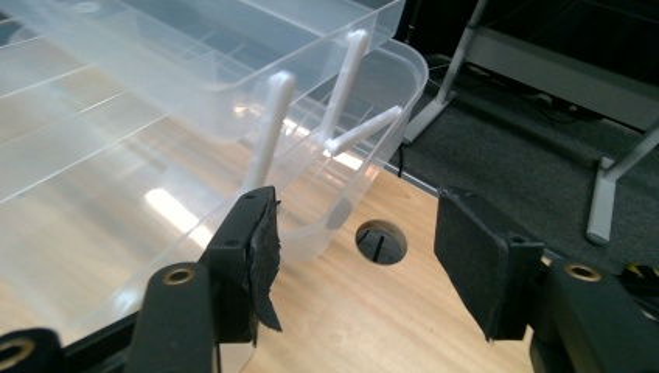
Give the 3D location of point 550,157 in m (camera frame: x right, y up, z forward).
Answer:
(0.944, 0.121, 1.427)

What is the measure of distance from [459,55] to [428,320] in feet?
4.505

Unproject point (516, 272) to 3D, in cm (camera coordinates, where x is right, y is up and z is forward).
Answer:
(3.9, -1.8, 6.9)

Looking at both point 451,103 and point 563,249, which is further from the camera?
point 451,103

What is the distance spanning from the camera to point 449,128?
1485mm

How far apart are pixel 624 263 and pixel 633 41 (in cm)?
86.5

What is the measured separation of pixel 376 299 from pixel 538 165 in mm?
1390

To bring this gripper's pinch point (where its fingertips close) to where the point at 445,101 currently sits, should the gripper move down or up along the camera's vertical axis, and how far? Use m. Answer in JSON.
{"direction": "up", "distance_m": 0.393}

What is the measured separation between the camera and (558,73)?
126.0 cm

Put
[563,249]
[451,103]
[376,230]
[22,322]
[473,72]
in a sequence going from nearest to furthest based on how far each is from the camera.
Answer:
[22,322] → [376,230] → [563,249] → [451,103] → [473,72]

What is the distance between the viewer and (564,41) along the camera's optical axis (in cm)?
136.5

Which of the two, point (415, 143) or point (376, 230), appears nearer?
point (376, 230)

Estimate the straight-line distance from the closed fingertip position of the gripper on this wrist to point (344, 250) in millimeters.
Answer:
201

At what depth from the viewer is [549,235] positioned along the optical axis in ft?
3.797

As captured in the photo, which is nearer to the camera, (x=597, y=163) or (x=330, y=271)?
(x=330, y=271)

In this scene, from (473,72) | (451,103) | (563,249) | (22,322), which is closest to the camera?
(22,322)

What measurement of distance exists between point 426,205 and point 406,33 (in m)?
1.592

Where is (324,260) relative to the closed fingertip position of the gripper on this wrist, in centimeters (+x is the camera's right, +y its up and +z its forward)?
(-1.3, -5.9, 18.5)

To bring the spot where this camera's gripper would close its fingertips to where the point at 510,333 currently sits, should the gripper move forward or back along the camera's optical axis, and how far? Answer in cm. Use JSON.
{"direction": "back", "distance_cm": 4.0}

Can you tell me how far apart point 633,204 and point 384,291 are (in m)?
1.515

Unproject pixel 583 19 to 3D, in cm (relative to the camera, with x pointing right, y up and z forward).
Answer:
(99.0, 64.8, 130.3)

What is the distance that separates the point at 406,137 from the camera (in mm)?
1371

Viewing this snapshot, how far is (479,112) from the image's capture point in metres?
1.583

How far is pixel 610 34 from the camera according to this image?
131.6cm

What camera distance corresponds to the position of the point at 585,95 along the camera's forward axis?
1.257 m

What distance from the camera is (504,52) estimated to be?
131.5 cm

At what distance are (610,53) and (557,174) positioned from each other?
53.1 centimetres
